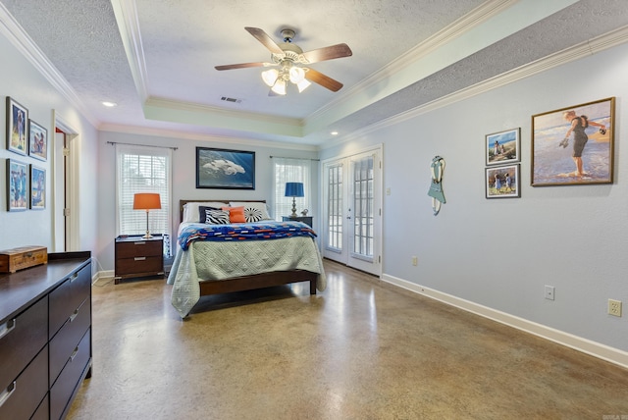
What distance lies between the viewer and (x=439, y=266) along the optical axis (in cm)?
354

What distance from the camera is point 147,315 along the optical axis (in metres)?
3.02

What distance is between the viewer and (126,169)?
467 cm

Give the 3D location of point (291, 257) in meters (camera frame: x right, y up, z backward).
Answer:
(-0.27, -0.58, -3.57)

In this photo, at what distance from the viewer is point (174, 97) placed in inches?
165

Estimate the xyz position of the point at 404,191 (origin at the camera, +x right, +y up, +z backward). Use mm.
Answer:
(1263, 253, -4059)

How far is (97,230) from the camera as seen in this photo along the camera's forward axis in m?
4.46

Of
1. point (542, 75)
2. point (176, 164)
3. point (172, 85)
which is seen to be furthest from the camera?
point (176, 164)

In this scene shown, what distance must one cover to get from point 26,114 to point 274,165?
152 inches

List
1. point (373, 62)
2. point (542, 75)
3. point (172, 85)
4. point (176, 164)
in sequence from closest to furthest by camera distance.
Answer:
point (542, 75) < point (373, 62) < point (172, 85) < point (176, 164)

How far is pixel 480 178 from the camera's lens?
3.09 m

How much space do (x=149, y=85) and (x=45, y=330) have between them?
342cm

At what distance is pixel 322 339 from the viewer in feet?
8.18

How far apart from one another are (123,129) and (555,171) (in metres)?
5.59

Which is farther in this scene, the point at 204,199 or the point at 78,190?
the point at 204,199

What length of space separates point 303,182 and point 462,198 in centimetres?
344

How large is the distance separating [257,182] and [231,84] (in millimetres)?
2224

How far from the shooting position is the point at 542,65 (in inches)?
99.0

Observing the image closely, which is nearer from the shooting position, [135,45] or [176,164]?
[135,45]

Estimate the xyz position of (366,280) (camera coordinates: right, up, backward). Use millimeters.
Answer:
(793, -1060, -4406)

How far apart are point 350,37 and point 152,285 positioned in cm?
401

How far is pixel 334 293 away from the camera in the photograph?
12.3 ft
